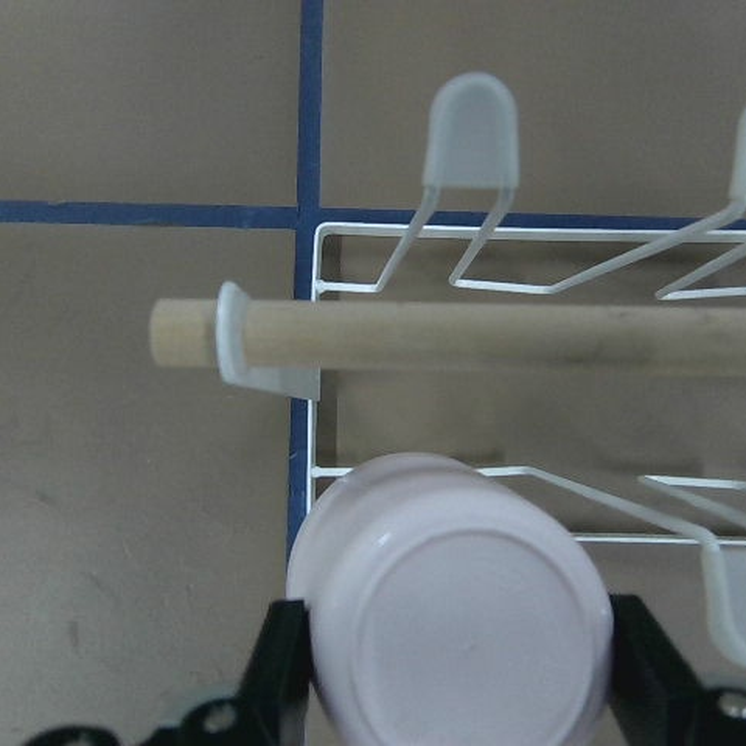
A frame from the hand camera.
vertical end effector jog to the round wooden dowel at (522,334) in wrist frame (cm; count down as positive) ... -6.7
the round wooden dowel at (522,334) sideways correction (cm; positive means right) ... +1.1
